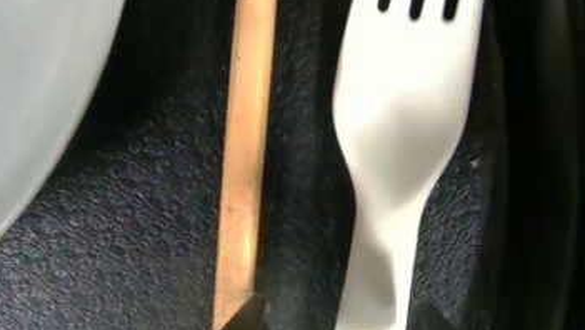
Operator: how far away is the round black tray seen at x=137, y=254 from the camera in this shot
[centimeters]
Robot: 11.5
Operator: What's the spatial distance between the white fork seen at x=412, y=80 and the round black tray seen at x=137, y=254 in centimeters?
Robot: 6.6
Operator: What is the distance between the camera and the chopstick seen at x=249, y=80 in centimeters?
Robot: 10.2
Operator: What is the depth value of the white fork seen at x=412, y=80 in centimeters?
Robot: 9.9
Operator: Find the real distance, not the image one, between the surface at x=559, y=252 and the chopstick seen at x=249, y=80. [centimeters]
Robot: 6.9
